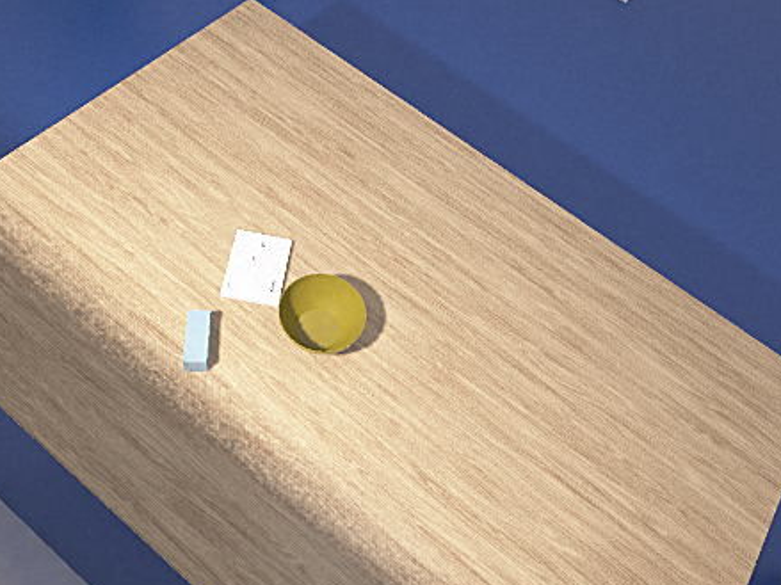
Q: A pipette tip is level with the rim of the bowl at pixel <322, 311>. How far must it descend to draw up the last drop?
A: 5.6 cm
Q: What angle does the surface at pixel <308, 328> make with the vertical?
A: 89°
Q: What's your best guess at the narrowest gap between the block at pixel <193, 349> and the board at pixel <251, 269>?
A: 4.4 cm
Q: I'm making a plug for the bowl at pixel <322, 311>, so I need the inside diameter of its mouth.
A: 12.6 cm
